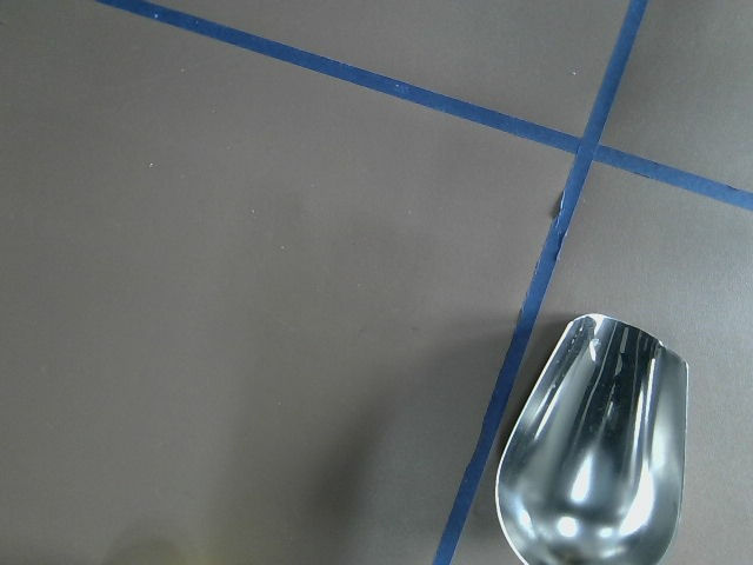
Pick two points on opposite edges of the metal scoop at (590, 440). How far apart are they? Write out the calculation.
Real span ≈ 9.9 cm
Opposite edges: (509, 437), (684, 445)
Span in pixels = √((684 − 509)² + (445 − 437)²) = 175 px
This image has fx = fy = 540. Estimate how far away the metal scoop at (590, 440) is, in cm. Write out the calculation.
Distance = focal length × real span / span in pixels = 540 × 9.9 / 175 = 30.5 cm
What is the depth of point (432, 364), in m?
0.335
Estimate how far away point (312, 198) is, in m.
0.343
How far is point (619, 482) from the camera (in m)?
0.307
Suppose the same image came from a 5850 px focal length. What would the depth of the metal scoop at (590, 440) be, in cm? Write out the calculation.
Distance = focal length × real span / span in pixels = 5850 × 9.9 / 175 = 330.9 cm
